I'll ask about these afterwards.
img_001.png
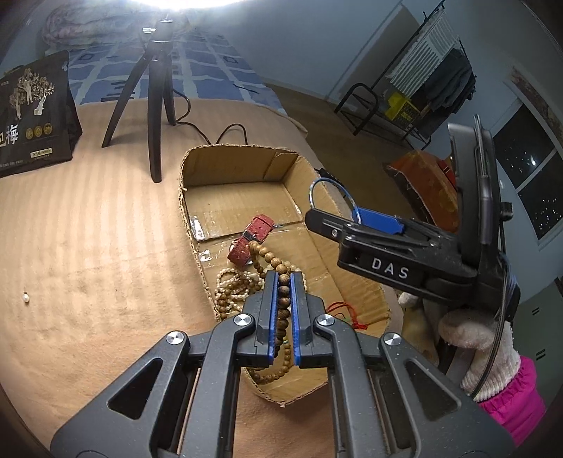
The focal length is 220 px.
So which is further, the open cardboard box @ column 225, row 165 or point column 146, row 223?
the open cardboard box @ column 225, row 165
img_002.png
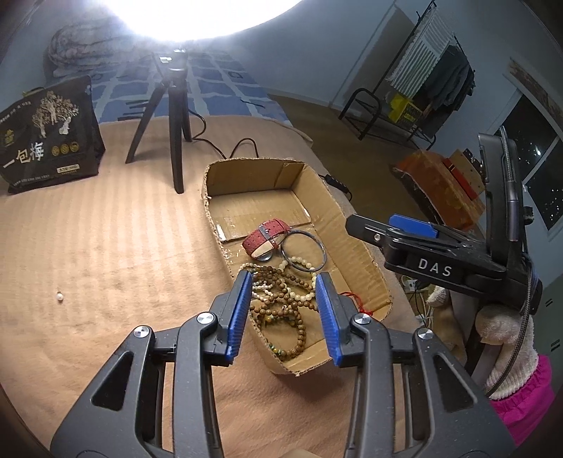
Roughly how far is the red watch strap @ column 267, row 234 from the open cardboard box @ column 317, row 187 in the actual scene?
about 13.8 cm
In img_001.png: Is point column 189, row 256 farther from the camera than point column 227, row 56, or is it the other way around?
point column 227, row 56
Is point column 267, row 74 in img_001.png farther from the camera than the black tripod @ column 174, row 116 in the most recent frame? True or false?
true
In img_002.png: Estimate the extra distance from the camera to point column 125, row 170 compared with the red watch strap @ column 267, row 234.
about 4.2 cm
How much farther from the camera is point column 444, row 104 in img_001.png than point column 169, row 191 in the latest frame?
113.7 cm
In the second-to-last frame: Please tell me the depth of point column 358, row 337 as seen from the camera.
about 7.0 cm
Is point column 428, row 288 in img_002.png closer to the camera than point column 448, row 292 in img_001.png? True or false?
false
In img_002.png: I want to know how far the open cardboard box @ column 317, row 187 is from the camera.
about 33.3 cm
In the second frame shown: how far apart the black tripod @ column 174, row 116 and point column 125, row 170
about 12.8 cm
